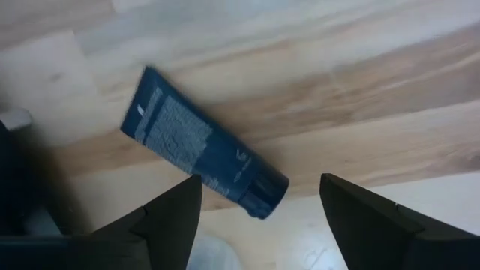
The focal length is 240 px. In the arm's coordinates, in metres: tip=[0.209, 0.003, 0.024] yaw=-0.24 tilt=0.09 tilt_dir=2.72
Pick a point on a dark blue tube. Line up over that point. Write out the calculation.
Dark blue tube: pixel (201, 153)
Where the gripper would land: (264, 142)
Offset right in the picture ~ -0.036 m
Offset up in the picture ~ -0.001 m
Picture right, in the arm's axes = (cos(yaw), sin(yaw)) = (cos(-0.24), sin(-0.24)) = (0.971, -0.238)
Picture up, in the arm's axes = (-sin(yaw), cos(yaw)) = (0.238, 0.971)
Move = offset right * picture right + offset up * picture up = -0.036 * (0.971, -0.238) + (-0.001) * (0.238, 0.971) = (-0.035, 0.008) m
Goal = tip + move = (0.209, 0.003) + (-0.035, 0.008) = (0.174, 0.011) m
Length of the move = sqrt((-0.035)**2 + 0.008**2) = 0.036 m
Lined up to begin with (within 0.02 m)? 0.036 >= 0.02, so no
